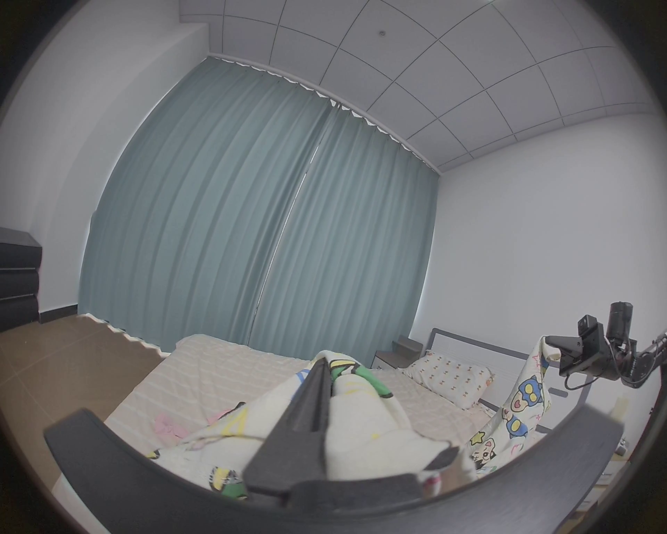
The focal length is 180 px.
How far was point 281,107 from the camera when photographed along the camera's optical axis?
4.446 feet

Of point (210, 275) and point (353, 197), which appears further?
point (353, 197)

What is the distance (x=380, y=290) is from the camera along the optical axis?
1.785 m

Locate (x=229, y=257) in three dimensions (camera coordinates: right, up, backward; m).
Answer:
(-0.783, 0.074, -1.257)

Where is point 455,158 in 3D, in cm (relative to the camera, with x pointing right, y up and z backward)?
(154.9, 136.9, -177.1)

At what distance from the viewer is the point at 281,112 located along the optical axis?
1360 mm

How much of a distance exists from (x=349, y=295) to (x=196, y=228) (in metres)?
1.411

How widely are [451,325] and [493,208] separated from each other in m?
1.230

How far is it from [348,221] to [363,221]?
0.163m

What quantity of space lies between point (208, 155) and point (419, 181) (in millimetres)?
2293

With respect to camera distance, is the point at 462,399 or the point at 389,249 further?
the point at 389,249

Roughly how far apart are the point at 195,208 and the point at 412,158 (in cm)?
244.8

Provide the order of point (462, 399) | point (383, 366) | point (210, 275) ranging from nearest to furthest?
point (462, 399)
point (210, 275)
point (383, 366)

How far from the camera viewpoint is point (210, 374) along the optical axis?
639 mm

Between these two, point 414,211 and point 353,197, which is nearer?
point 353,197

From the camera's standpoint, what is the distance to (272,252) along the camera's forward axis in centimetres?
136.3

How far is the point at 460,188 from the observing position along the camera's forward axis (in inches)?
70.03

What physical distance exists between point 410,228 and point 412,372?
4.840 feet

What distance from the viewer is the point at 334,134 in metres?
1.570

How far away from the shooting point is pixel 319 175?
1.518 m

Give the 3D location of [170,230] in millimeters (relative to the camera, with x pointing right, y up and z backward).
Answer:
(-1256, 282, -1083)

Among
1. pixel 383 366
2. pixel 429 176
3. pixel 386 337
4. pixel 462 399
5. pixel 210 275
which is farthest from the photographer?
pixel 429 176

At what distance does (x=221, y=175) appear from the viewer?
1.213 metres
